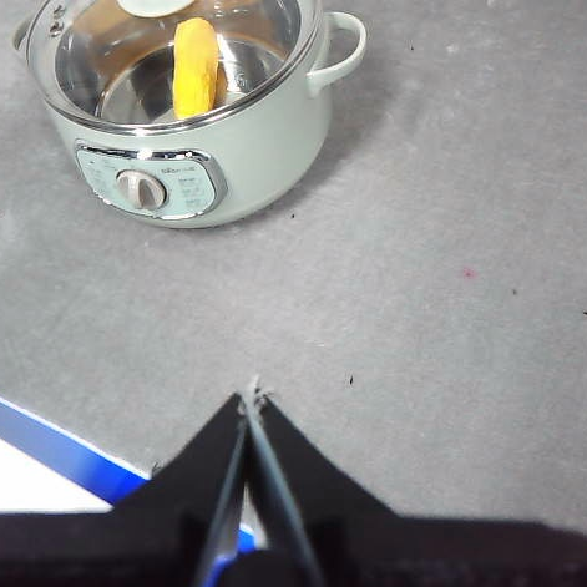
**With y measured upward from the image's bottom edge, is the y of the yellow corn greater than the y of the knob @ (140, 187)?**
yes

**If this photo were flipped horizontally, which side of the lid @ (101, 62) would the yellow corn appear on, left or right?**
left

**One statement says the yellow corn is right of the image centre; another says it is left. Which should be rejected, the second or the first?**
the first

